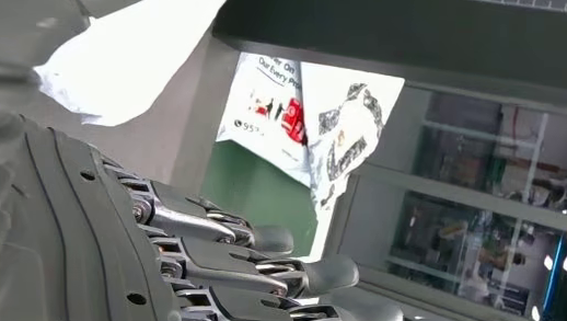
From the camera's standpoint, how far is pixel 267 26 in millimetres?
347

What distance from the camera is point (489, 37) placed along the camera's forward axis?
0.904 ft

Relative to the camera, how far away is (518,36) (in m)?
0.268

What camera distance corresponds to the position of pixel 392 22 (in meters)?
0.304

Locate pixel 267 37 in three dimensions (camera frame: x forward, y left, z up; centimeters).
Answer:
(34.6, 1.0, 8.9)

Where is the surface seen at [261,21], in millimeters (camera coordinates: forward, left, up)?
(350, 15, 102)

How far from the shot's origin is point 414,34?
0.973 ft

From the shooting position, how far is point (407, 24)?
300mm

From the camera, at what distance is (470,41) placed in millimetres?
280

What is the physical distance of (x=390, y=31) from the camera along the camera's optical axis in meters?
0.304

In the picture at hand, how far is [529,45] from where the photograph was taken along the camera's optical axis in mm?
265

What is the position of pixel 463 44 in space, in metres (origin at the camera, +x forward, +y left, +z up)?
(0.282, -0.112, 0.072)
